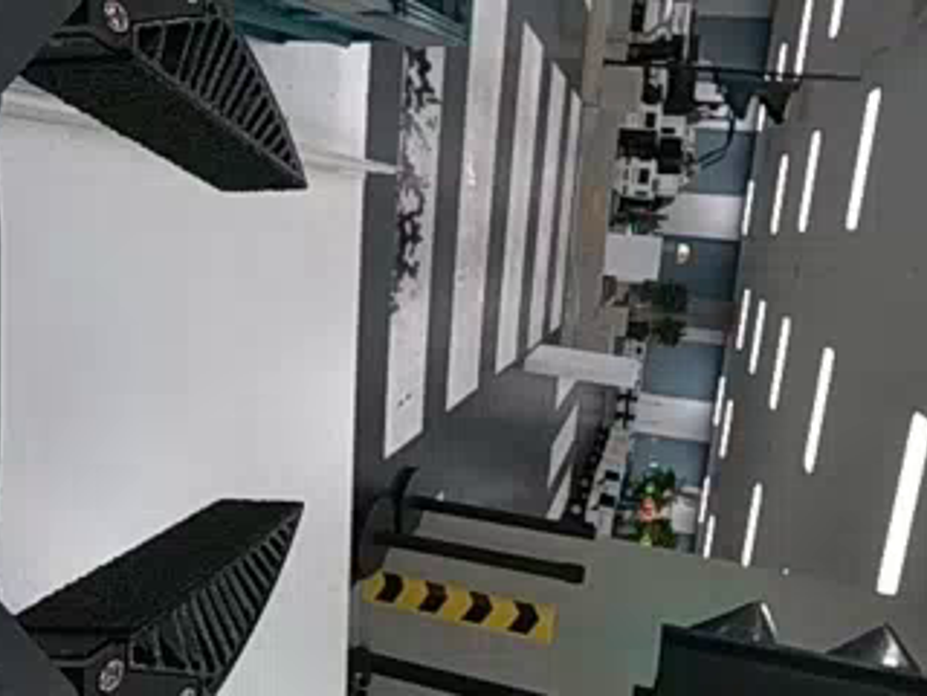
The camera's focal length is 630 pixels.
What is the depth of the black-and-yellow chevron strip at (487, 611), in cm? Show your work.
Actual size ≈ 77.4 cm
Endpoints: (367, 584), (553, 626)
Size in pixels = √((553 - 367)² + (626 - 584)²) = 191 px
Depth = focal length · actual size / size in pixels = 630 · 77.4 / 191 = 255.3 cm
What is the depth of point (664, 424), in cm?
1447.4
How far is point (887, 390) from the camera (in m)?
4.455
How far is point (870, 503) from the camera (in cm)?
448.7
